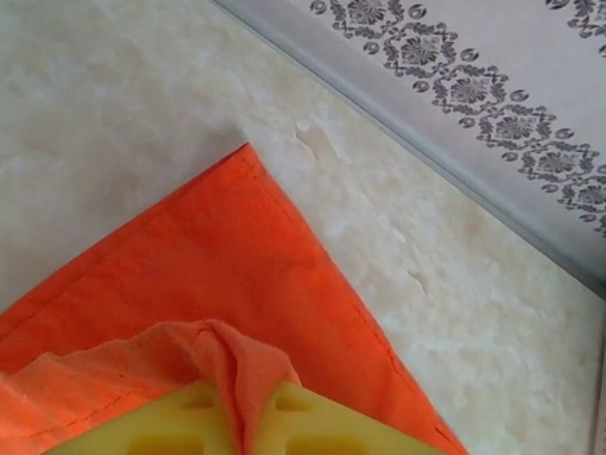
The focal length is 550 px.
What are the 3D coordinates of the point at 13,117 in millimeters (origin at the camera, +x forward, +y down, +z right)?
(344, -73, -193)

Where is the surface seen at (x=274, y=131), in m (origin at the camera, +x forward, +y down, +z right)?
(0.459, -0.080, -0.025)

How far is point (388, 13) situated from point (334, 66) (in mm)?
75

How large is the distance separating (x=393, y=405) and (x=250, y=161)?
0.220 metres

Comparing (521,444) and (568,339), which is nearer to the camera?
(521,444)

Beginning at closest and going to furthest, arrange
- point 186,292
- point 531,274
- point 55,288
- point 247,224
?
point 55,288 → point 186,292 → point 247,224 → point 531,274

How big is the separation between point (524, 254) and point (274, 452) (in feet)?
1.892

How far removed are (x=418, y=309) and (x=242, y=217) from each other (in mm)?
187

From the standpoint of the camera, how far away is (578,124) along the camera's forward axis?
495mm

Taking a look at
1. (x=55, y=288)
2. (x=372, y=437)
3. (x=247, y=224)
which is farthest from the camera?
(x=247, y=224)

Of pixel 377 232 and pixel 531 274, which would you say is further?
pixel 531 274

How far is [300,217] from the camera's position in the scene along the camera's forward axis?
440 millimetres

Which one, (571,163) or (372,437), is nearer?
(372,437)

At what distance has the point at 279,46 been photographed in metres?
0.486

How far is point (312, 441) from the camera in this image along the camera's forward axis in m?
0.073

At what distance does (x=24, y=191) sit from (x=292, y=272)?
7.82 inches

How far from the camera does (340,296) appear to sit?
436mm

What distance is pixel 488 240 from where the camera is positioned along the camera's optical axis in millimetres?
571

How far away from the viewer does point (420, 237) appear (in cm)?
52.1

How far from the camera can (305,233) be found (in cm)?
43.5

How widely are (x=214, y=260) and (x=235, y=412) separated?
32.2 cm

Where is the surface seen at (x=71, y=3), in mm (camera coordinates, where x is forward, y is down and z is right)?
(385, -167, -172)

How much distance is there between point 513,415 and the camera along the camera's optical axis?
1.743 ft
